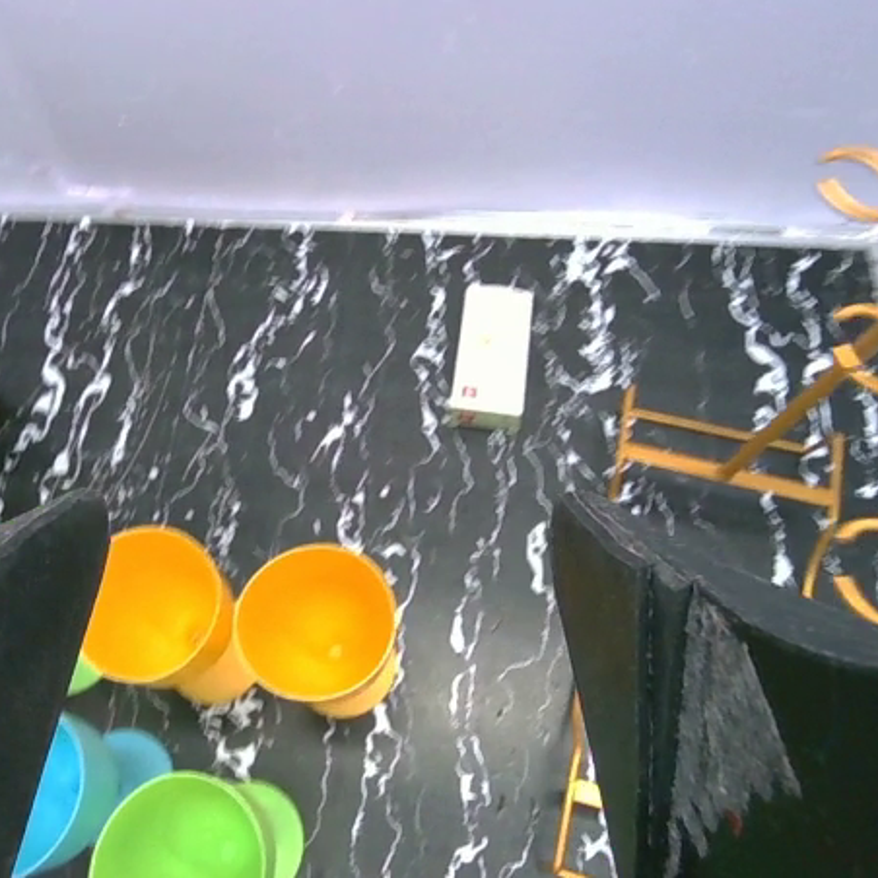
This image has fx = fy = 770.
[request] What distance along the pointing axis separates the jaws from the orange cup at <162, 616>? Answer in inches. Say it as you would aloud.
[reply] five inches
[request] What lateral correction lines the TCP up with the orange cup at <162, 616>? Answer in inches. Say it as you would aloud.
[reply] five inches left
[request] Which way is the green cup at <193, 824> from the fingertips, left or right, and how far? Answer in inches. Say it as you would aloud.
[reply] three inches left
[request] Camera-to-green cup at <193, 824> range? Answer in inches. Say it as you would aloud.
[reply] fifteen inches
